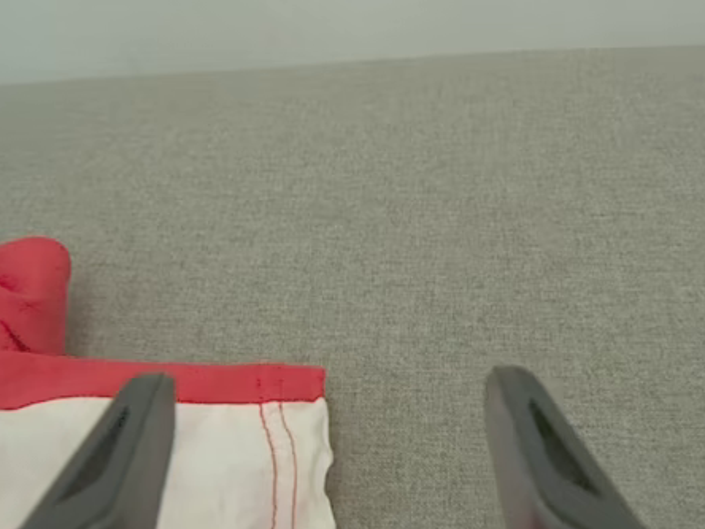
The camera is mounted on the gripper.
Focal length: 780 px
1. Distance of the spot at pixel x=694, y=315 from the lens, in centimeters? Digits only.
23.6
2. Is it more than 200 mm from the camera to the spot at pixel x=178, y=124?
Yep.
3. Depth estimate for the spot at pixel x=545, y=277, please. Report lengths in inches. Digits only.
10.1
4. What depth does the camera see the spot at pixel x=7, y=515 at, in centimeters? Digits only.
16.0
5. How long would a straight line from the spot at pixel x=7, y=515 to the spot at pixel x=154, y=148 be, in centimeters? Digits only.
22.2
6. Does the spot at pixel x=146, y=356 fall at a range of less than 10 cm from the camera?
Nope.
